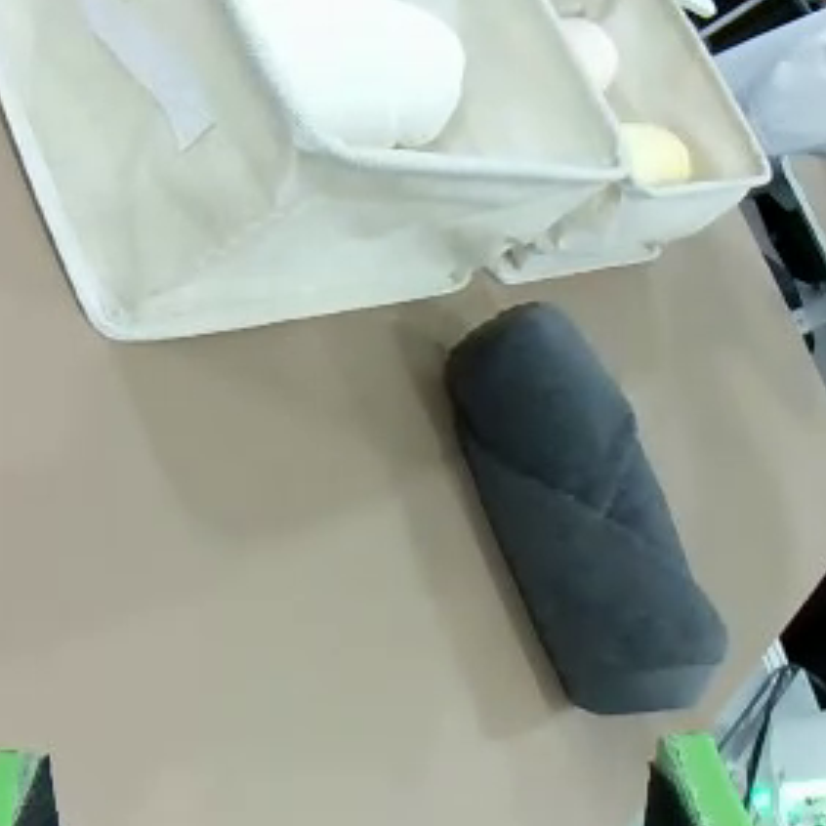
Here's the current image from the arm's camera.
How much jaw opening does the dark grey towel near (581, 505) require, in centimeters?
About 9.0 cm.
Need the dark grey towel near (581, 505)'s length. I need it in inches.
8.5 in.
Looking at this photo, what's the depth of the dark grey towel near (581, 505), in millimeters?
Looks like 513 mm.
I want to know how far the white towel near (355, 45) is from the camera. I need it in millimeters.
Estimated at 498 mm.
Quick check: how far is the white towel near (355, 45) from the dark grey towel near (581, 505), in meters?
They're about 0.253 m apart.
